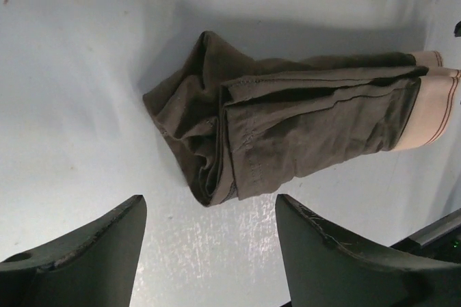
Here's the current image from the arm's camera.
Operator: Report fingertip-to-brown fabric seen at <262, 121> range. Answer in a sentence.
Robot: The brown fabric seen at <262, 121> sits 2.1 inches from the gripper's fingertips.
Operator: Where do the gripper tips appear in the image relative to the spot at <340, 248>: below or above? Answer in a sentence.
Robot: The gripper tips appear above the spot at <340, 248> in the image.
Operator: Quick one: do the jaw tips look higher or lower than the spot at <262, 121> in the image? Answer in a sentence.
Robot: In the image, the jaw tips appear lower than the spot at <262, 121>.
